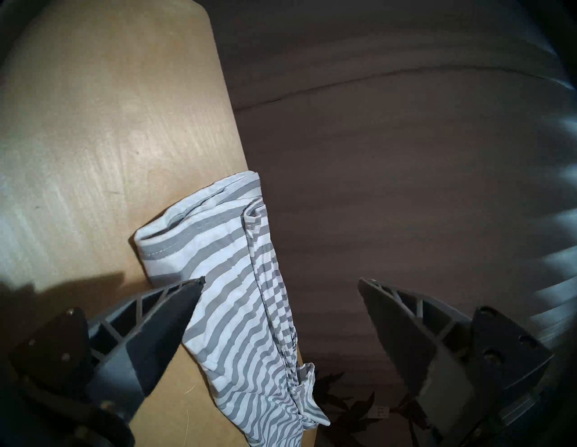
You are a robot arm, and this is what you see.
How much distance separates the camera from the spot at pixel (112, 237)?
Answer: Somewhere near 14.7 cm.
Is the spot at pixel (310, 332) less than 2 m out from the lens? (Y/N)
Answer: Y
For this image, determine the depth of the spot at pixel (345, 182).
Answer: Depth: 86.2 cm.
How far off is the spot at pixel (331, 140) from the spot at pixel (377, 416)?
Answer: Approximately 148.4 cm.
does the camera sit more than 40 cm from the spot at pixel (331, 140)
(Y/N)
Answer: Y
